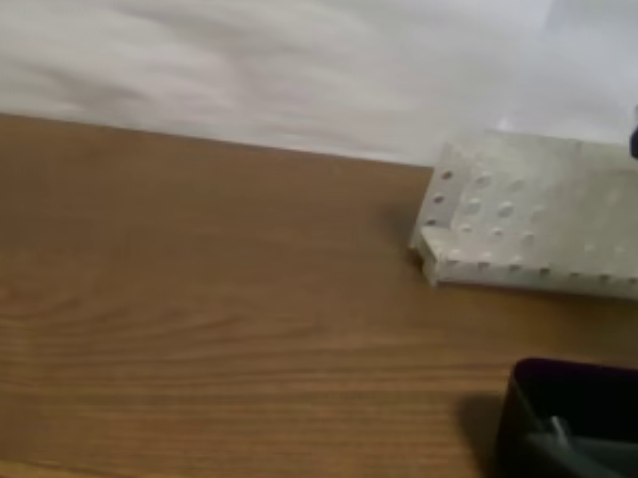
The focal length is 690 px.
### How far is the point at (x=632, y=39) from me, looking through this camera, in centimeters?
Somewhere near 64.9 centimeters.

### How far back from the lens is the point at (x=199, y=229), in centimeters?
Depth: 49.5 centimeters.

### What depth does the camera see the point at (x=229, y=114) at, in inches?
About 24.5 inches.

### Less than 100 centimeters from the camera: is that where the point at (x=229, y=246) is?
Yes

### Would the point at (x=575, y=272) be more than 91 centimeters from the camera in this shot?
No

